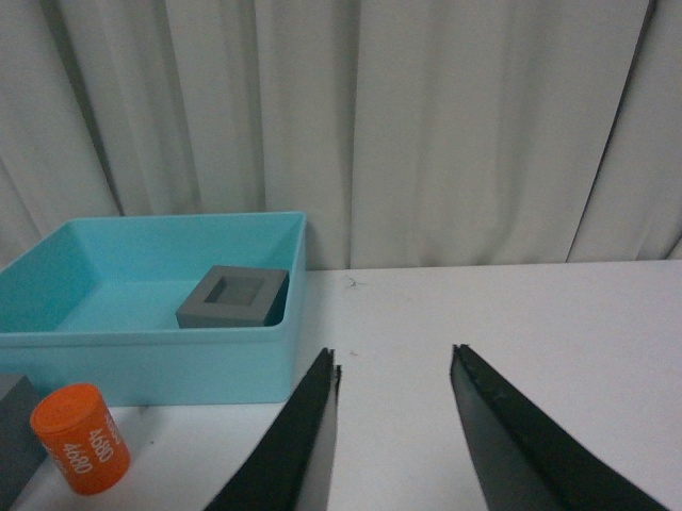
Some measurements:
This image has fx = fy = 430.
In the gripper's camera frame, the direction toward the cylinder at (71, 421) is down.
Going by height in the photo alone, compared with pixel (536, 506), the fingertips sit higher.
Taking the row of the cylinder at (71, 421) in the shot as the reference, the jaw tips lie above it.
